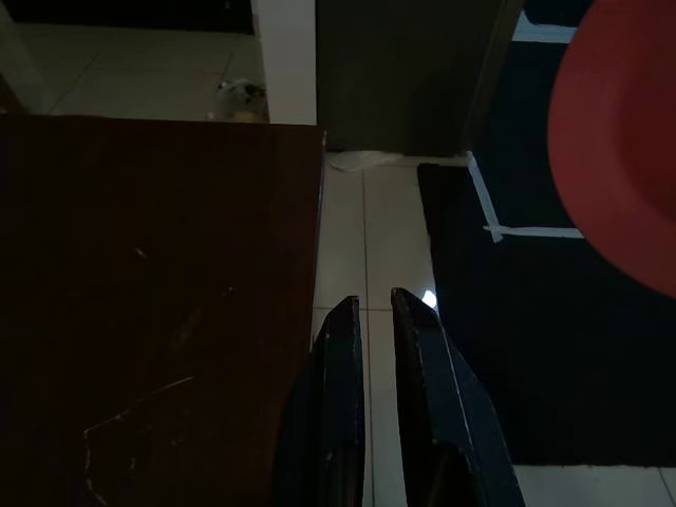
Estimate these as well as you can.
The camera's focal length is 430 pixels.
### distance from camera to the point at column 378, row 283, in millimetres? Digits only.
1009

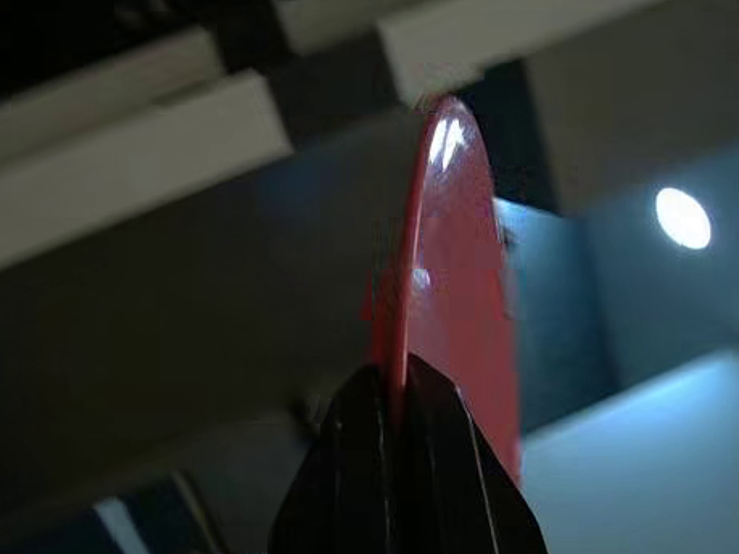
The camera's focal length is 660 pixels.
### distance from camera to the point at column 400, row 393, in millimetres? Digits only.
94

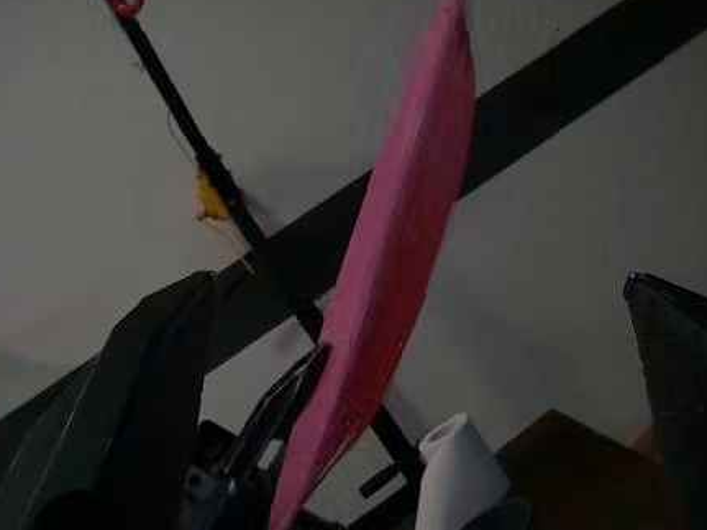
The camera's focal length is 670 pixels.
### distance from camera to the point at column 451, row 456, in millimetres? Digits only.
771

